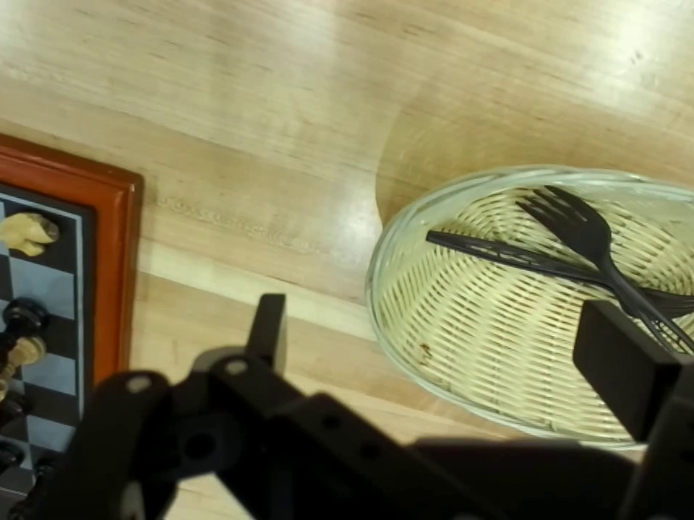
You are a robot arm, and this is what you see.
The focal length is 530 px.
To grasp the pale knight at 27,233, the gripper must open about 32 mm.
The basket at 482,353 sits 319 mm from the camera.
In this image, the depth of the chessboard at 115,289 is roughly 335 mm.
